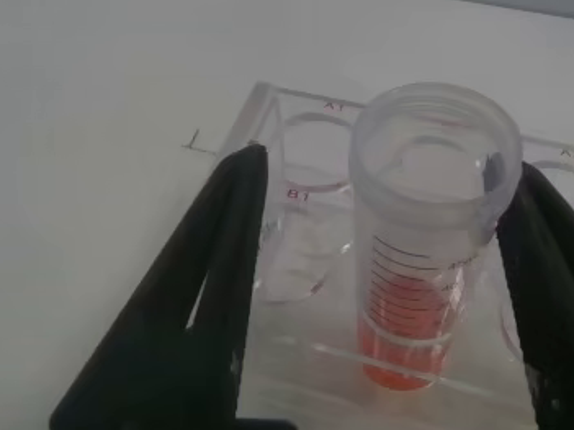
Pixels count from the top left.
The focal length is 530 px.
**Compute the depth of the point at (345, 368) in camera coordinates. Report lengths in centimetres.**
Estimated at 19.2 centimetres.

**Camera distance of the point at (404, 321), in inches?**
Maybe 5.8 inches.

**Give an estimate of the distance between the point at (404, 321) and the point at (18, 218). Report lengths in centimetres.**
I get 18.5 centimetres.

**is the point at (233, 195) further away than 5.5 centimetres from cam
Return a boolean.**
True

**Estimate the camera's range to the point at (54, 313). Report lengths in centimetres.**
About 21.9 centimetres from the camera.

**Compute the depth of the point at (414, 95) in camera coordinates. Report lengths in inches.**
Its depth is about 4.8 inches.

